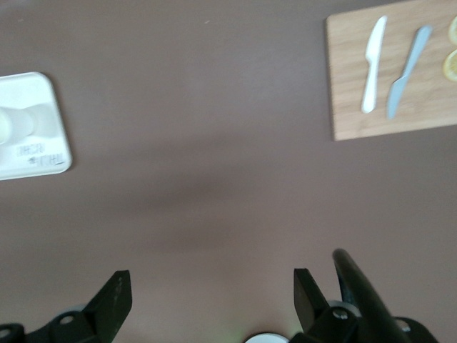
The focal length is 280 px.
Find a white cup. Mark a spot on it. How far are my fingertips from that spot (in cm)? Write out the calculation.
Where the fingertips would meet: at (212, 273), depth ≈ 16.4 cm
White cup: at (18, 123), depth ≈ 61.0 cm
Ahead = object depth - fingertip depth = 61.0 - 16.4 = 44.6 cm
Right of the fingertips ≈ -46.2 cm
Down from the fingertips ≈ -17.0 cm
Straight-line distance = sqrt(ahead^2 + right^2 + down^2) = sqrt(44.6^2 + (-46.2)^2 + (-17.0)^2) = 66.4 cm
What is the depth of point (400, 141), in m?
0.57
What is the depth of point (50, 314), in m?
0.74
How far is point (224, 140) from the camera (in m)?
0.60
